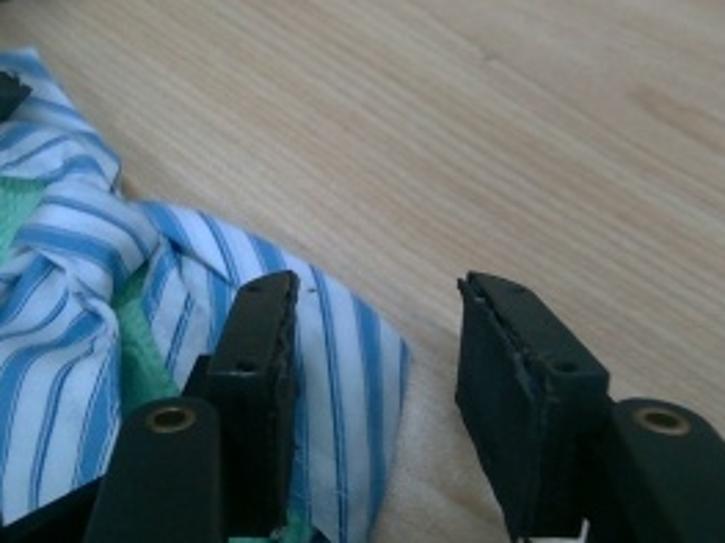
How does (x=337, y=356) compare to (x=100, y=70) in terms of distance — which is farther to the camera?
(x=100, y=70)

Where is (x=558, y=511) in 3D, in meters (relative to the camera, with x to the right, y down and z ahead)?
(0.024, 0.029, 0.074)

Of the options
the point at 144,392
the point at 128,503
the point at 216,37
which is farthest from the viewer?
the point at 216,37

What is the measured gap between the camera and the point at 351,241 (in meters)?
0.13

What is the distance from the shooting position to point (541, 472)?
0.07 m

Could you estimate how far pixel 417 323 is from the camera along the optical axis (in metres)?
0.12

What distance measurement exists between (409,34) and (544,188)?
54mm

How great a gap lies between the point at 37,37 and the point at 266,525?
0.15 metres

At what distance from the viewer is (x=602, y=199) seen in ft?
0.44

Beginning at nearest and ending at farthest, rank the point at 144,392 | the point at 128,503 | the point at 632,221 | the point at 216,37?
the point at 128,503 < the point at 144,392 < the point at 632,221 < the point at 216,37

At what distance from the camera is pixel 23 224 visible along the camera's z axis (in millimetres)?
120

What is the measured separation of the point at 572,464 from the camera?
7.2 centimetres

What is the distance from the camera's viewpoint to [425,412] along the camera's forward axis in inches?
4.60

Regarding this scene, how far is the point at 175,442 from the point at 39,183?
0.306 feet

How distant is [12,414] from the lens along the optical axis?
9.4cm

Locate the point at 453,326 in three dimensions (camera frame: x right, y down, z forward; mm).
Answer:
(18, 11, 124)

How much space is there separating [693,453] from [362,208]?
86 millimetres

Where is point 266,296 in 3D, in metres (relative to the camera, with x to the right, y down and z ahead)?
(-0.014, 0.004, 0.088)

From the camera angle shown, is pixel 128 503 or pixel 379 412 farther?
pixel 379 412

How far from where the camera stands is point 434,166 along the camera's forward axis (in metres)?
0.14

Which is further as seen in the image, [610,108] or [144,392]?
[610,108]

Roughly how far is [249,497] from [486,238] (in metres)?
0.08

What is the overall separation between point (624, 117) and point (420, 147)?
0.158 ft
